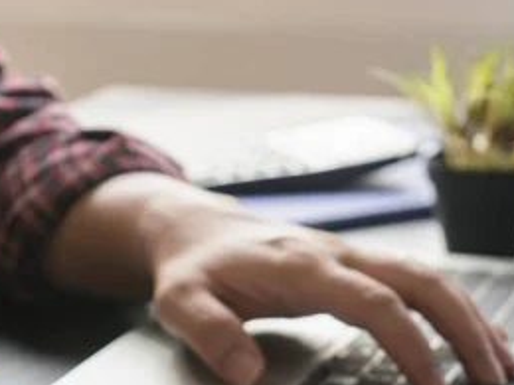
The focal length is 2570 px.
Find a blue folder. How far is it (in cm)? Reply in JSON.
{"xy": [382, 198], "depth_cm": 137.8}
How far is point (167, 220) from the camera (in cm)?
115.9
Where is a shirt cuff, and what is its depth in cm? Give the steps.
Location: (64, 192)
Edges: (0, 259), (125, 135)
Span in the image = sqrt((125 - 0)^2 + (259 - 135)^2) = 176 px
Actual span: about 8.5 cm
Distance = focal length * actual span / span in the image = 2570 * 8.5 / 176 = 124.1 cm
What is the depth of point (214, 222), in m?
1.146
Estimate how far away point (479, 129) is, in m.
1.272
